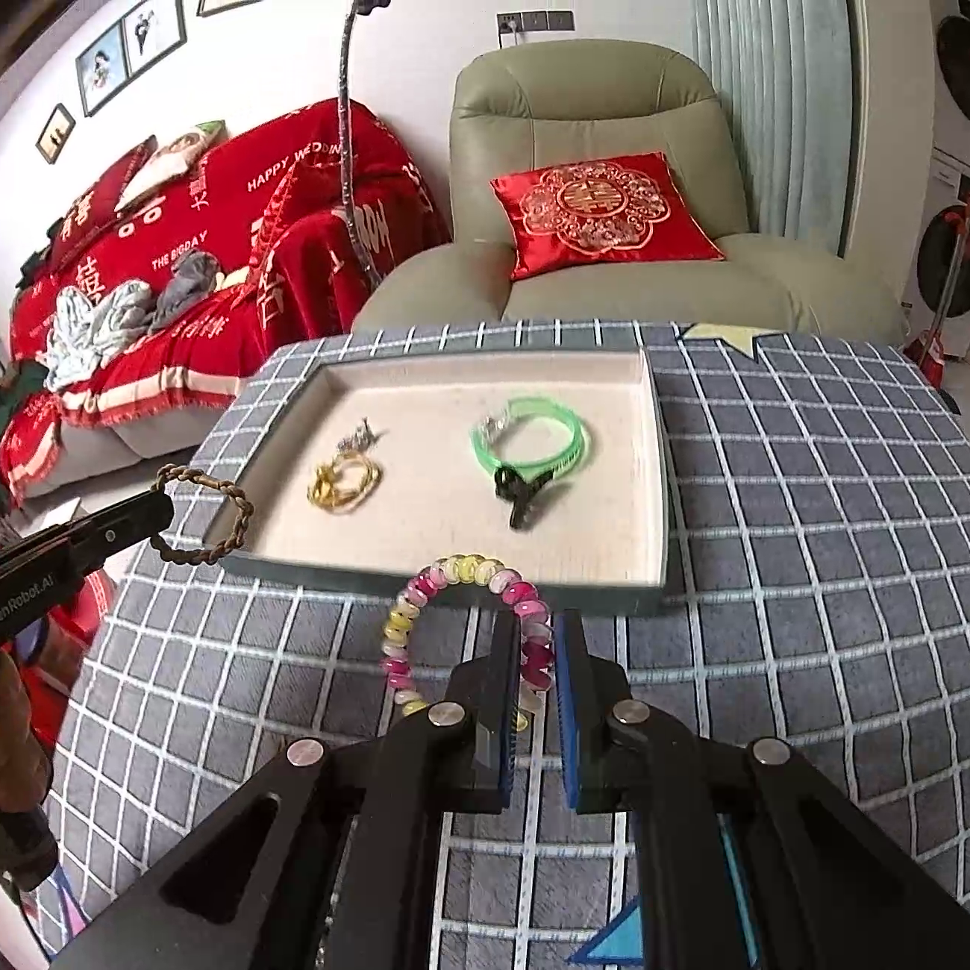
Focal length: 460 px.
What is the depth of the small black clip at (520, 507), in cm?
28.0
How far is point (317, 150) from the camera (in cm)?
99.7
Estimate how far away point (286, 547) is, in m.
0.284
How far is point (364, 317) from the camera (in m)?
0.675
